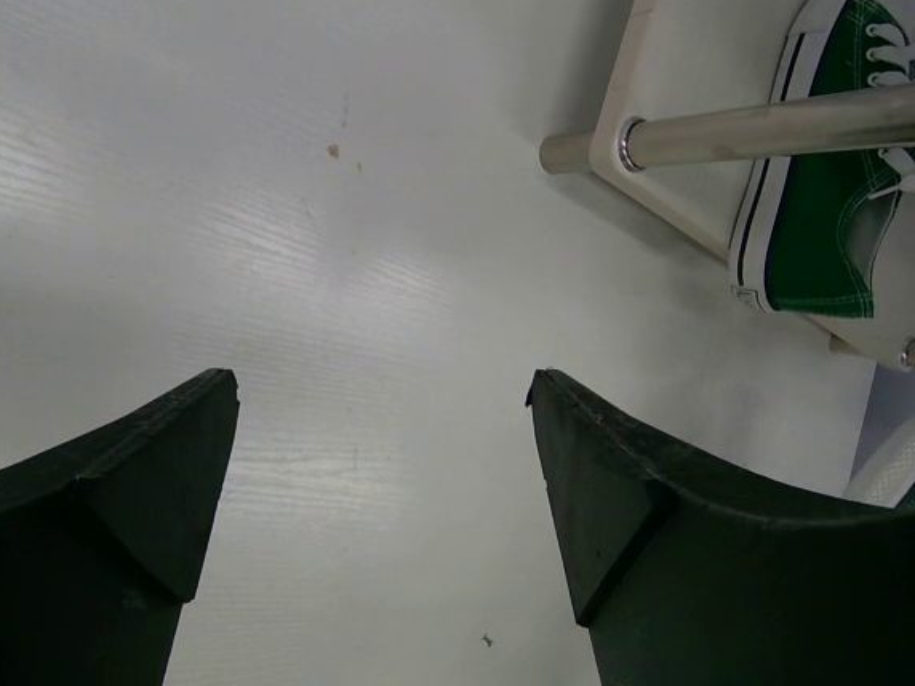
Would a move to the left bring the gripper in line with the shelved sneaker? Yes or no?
No.
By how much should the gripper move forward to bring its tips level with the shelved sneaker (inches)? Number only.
8.3
